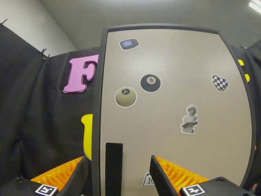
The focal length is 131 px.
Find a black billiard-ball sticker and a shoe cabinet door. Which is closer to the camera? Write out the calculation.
Black billiard-ball sticker: pixel (150, 83), depth ≈ 23.3 cm
Shoe cabinet door: pixel (175, 132), depth ≈ 20.1 cm
Comparison: 20.1 < 23.3
Closer to the camera: shoe cabinet door
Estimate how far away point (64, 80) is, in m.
0.773
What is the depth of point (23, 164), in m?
0.636
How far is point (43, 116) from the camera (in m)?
0.750
